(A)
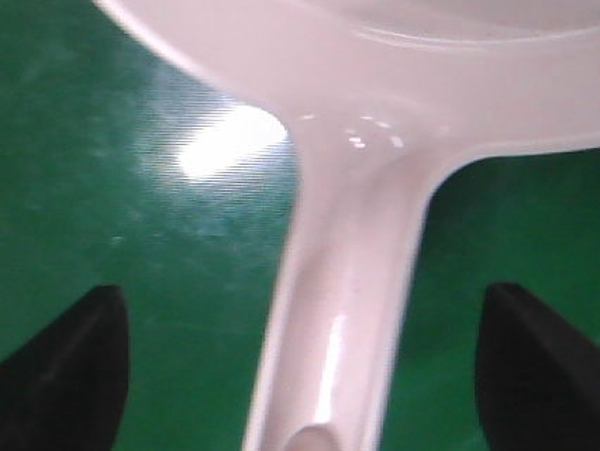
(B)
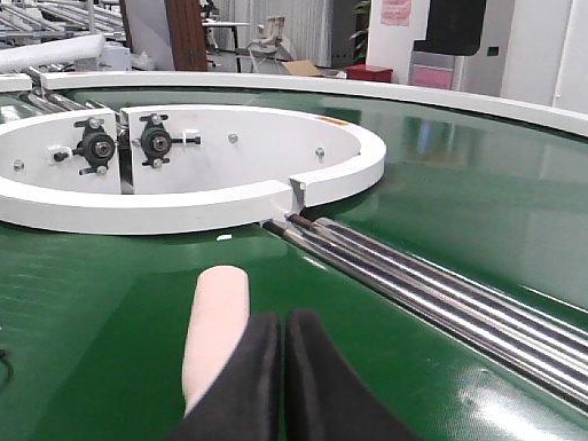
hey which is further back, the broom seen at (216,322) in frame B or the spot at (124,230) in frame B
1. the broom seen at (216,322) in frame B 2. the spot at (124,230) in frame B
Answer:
2. the spot at (124,230) in frame B
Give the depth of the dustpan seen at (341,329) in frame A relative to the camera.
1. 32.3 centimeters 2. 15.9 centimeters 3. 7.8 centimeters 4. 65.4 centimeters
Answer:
2. 15.9 centimeters
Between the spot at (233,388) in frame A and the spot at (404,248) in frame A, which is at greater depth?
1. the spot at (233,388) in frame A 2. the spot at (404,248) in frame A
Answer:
1. the spot at (233,388) in frame A
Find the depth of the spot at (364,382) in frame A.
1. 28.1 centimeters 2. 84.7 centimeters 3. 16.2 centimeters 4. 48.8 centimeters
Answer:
3. 16.2 centimeters
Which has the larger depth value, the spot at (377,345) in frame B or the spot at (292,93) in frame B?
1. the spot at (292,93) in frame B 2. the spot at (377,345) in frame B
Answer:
1. the spot at (292,93) in frame B
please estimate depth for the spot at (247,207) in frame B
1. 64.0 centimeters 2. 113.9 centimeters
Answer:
1. 64.0 centimeters
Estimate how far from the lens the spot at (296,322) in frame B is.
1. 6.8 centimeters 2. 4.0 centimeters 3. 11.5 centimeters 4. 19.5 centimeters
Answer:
3. 11.5 centimeters
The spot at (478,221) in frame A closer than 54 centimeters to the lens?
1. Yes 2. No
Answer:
1. Yes
